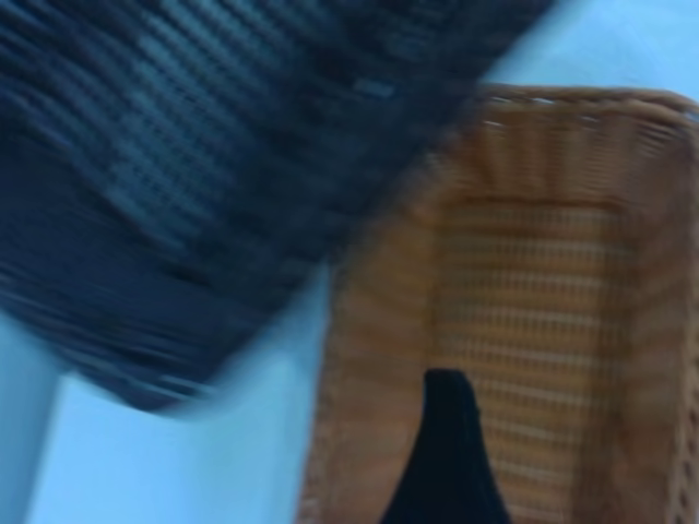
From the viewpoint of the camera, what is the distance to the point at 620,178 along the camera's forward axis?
39.1 cm

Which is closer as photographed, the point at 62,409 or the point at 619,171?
the point at 619,171

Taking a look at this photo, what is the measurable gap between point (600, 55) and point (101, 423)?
1.497 ft

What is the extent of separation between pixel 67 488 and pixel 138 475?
7.0 cm

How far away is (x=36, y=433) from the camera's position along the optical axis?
0.555m

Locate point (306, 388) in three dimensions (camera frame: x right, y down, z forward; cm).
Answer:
(-3.6, 8.3, 47.1)

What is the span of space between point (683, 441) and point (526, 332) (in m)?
0.135

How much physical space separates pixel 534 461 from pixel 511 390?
43 millimetres

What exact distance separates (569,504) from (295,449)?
0.597ft

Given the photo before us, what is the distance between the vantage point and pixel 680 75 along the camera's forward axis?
0.423m

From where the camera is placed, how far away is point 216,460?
0.486 m

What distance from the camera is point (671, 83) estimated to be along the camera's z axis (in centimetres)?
42.3

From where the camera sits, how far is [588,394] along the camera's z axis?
0.400 metres

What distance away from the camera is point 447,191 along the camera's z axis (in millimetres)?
447

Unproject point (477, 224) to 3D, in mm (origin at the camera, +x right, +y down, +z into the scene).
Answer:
(80, -30, 442)

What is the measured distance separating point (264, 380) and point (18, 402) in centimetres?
23.2

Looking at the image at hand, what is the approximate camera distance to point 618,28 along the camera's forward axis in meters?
0.441

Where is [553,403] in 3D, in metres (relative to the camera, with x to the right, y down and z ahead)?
(0.118, 0.081, 0.406)

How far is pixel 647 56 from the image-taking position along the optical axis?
432 mm
